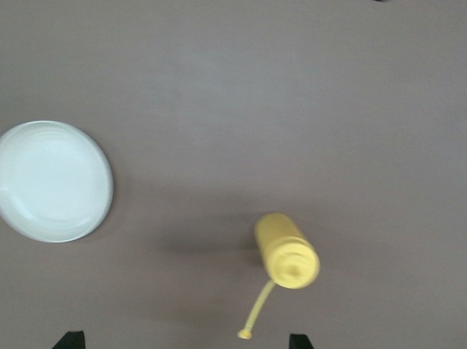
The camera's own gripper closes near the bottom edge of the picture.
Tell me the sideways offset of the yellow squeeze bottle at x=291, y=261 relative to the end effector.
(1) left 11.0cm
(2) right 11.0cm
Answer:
2
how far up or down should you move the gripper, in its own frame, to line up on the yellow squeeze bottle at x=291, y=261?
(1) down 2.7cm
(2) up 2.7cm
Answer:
1
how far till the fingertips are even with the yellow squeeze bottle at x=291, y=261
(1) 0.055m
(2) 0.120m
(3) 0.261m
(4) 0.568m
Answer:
3
